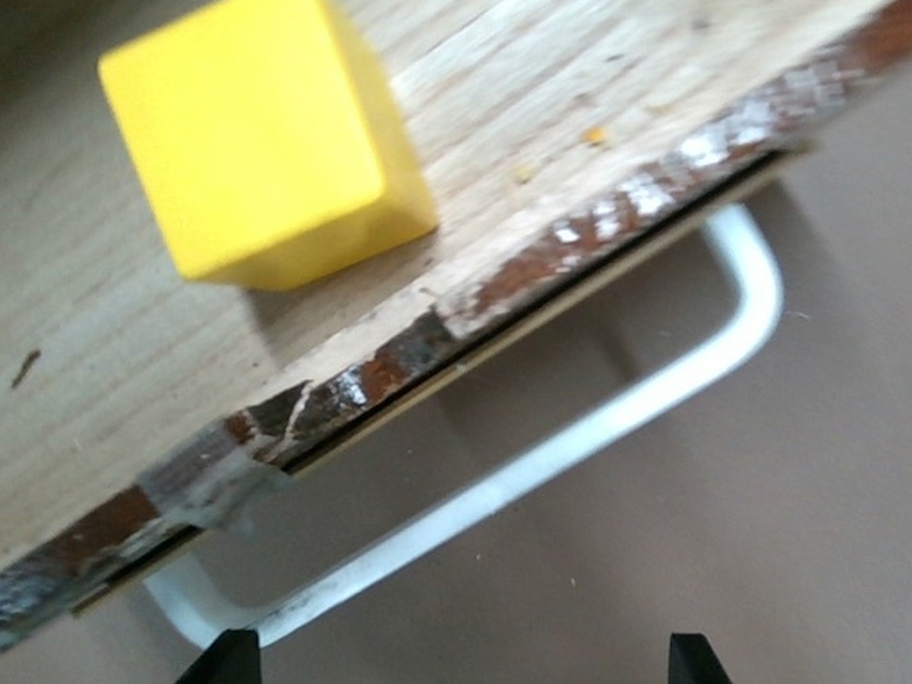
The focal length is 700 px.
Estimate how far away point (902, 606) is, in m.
0.292
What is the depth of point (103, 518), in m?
0.132
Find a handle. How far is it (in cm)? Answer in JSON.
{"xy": [651, 396], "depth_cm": 15.6}
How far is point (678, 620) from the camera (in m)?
0.305
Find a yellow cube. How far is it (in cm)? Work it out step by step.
Location: (262, 124)
Opposite edges: (209, 6), (325, 276)
Size in pixels = sqrt((325 - 209)**2 + (276 - 6)**2) = 294 px
Actual size ~ 6.4 cm
Depth = focal length * actual size / size in pixels = 700 * 6.4 / 294 = 15.2 cm
